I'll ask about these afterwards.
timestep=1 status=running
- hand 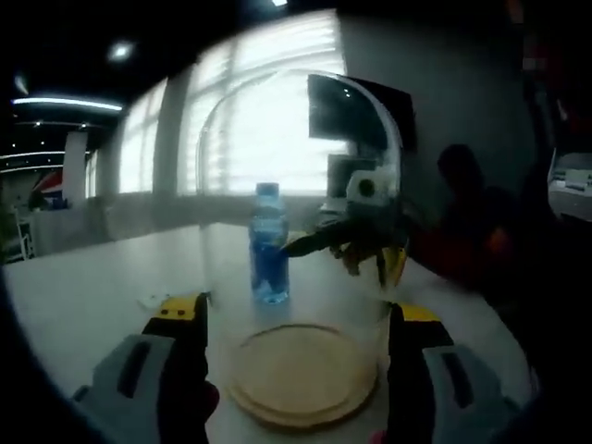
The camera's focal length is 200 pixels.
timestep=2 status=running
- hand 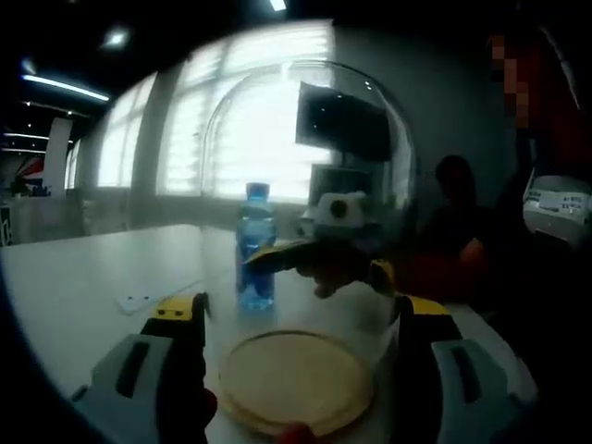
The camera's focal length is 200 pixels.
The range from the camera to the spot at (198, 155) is 1.60 metres.
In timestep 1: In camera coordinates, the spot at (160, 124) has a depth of 2.05 metres.
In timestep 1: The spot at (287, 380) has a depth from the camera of 0.14 metres.
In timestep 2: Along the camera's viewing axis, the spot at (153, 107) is 1.79 metres out.
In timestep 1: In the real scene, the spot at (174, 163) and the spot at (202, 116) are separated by 0.66 metres, point to point.
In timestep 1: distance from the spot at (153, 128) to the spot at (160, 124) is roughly 0.25 metres
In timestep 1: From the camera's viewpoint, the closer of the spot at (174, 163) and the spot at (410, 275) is the spot at (410, 275).
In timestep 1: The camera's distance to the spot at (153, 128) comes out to 2.13 metres.
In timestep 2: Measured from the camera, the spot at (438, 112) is 1.04 metres away.
